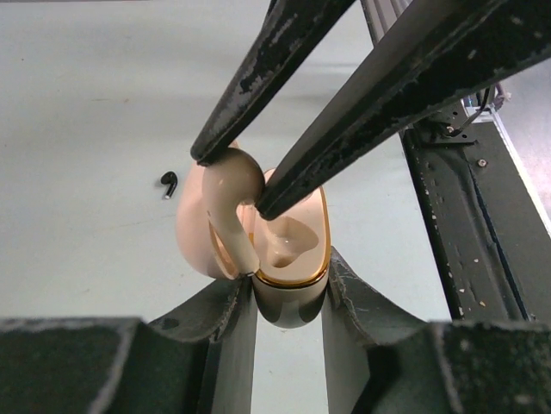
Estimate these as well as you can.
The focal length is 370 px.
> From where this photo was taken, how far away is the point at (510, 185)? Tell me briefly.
Relative to the camera, the point at (510, 185) sits at a depth of 0.409 m.
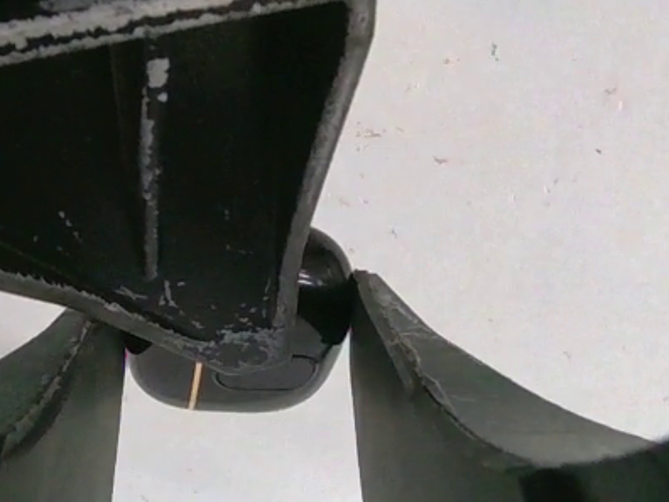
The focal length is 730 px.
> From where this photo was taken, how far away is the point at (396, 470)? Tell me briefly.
Relative to the camera, the point at (396, 470) sits at a depth of 0.098 m.
